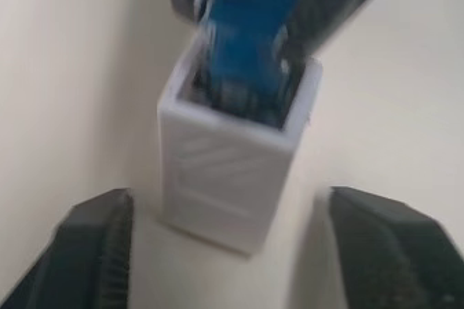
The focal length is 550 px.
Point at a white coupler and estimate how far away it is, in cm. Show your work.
Pixel: (234, 162)
Opposite edges: (157, 113), (292, 162)
Size in the image = √((292 − 157)² + (162 − 113)²) = 144 px
Real size ≈ 2.0 cm
Distance = focal length × real size ÷ size in the image = 550 × 2.0 ÷ 144 = 7.6 cm
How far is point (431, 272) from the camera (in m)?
0.069
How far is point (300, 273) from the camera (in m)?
0.100
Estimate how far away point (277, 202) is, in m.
0.084
